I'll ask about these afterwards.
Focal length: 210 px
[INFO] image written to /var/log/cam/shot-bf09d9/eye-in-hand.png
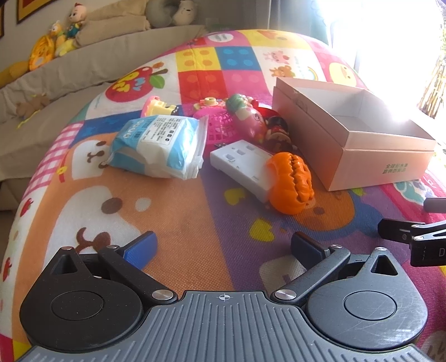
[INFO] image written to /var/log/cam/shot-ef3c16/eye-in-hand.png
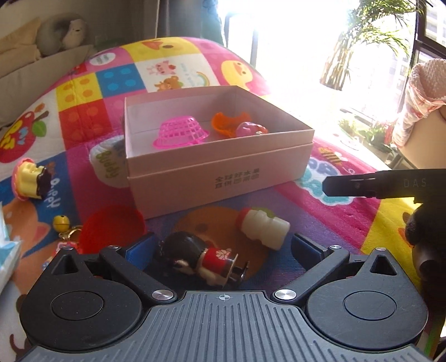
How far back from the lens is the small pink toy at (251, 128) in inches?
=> 9.6
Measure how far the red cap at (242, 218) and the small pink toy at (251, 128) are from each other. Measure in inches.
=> 4.6
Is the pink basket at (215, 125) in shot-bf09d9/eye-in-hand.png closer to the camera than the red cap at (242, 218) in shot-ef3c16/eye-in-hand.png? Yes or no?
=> no
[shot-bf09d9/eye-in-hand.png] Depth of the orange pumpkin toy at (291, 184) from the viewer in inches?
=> 6.3
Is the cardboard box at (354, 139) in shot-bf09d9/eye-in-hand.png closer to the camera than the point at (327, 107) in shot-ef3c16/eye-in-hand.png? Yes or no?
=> yes
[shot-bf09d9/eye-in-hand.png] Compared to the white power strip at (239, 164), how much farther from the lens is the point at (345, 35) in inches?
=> 73.0
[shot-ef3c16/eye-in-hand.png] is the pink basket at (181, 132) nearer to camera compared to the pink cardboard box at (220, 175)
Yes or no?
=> no
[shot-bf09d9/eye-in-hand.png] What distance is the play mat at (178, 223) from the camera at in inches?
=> 6.7
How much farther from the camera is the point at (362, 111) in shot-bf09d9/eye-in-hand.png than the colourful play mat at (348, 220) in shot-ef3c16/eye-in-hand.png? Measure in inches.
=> 5.0
